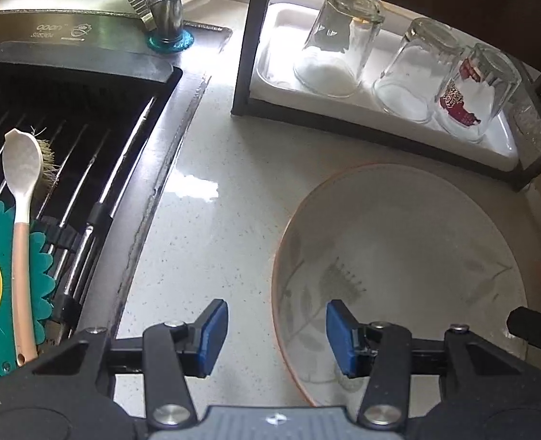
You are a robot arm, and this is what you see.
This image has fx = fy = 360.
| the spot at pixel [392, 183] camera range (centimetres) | 23 |
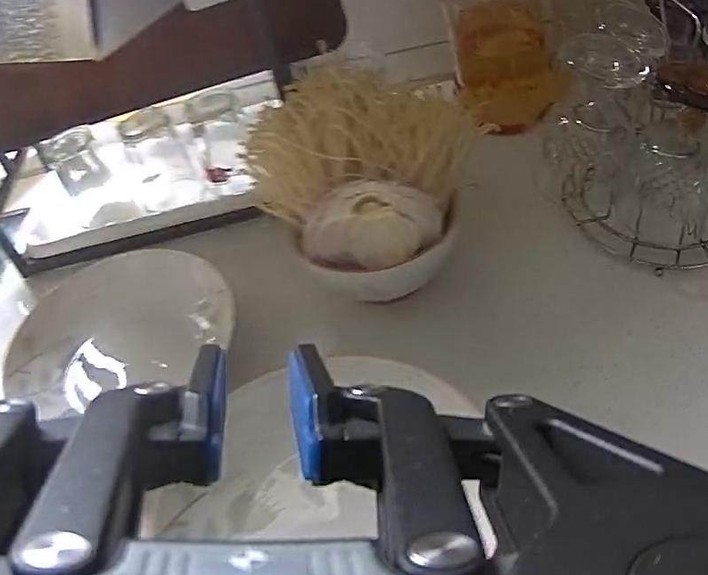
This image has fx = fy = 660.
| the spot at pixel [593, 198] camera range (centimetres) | 47 |
